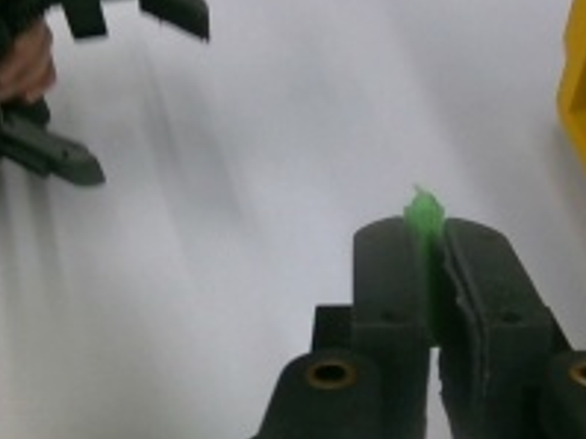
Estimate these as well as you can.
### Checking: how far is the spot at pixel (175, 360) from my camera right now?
13.4 inches

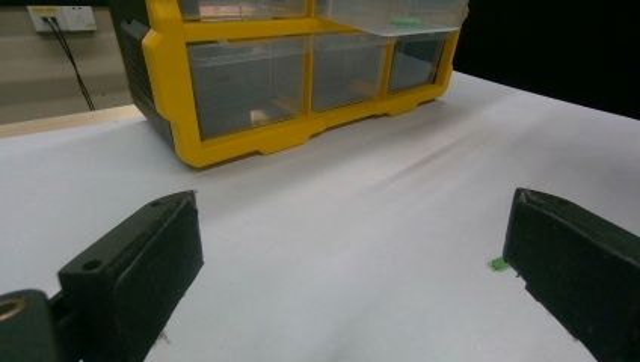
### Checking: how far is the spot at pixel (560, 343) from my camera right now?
6.9 inches

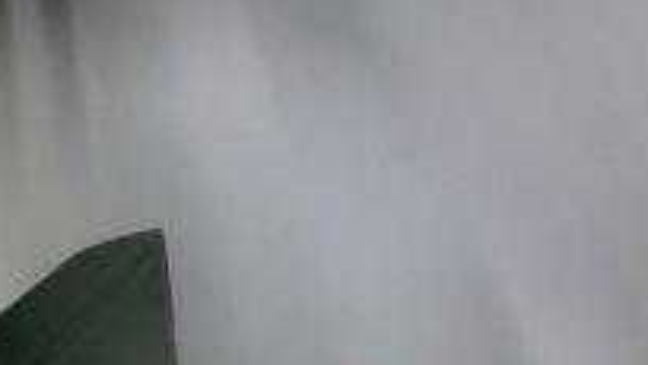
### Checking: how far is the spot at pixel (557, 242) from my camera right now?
8.2 inches

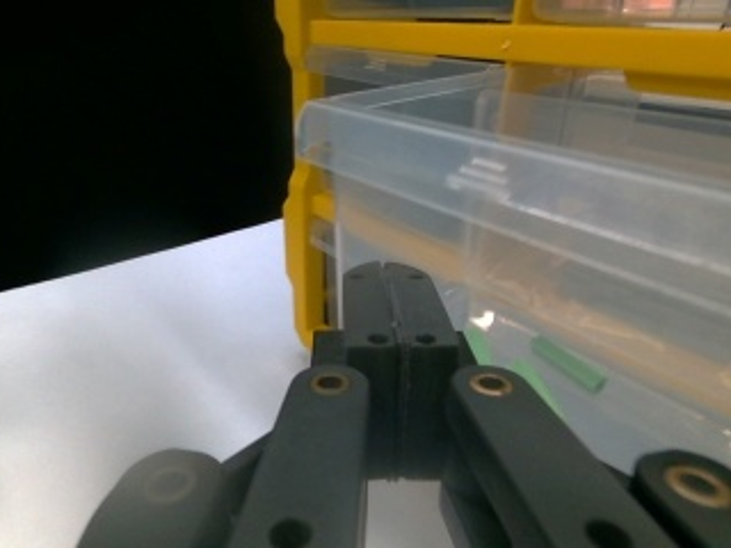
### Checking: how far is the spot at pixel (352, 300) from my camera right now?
4.5 inches

